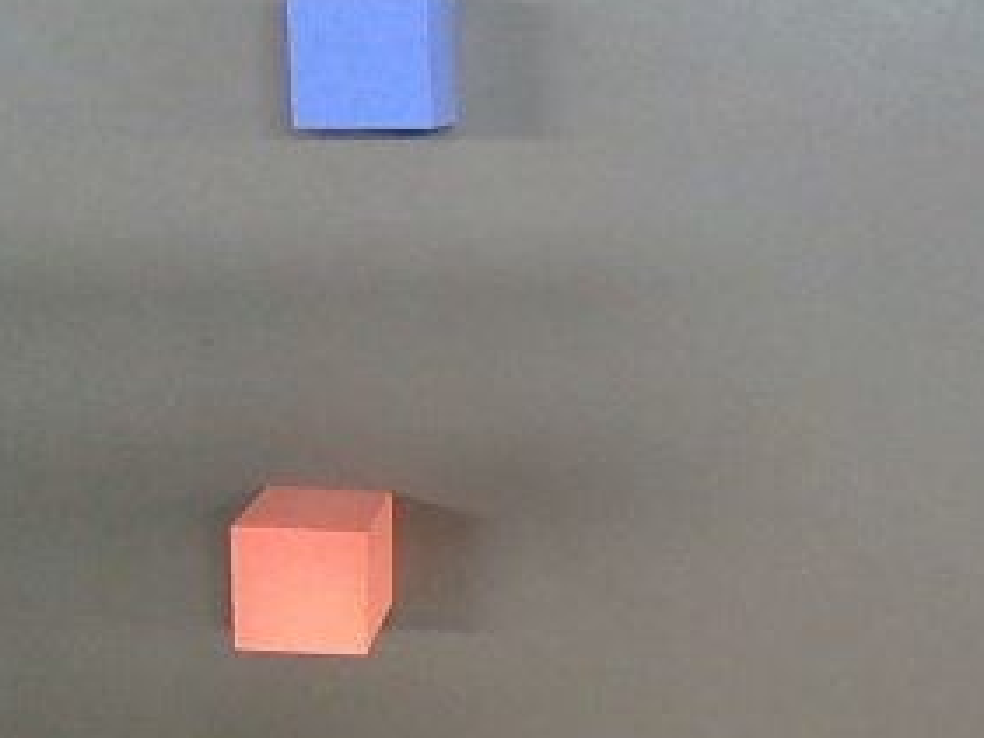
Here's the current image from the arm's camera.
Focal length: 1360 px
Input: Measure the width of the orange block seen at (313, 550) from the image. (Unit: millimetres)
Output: That'd be about 70 millimetres.
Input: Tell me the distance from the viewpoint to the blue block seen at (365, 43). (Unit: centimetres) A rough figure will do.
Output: 57 centimetres from the camera.
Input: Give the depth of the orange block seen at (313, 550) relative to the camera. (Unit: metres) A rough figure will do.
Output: About 0.61 metres from the camera.
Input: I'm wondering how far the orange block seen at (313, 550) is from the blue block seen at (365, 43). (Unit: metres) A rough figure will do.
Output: About 0.23 metres, straight-line.
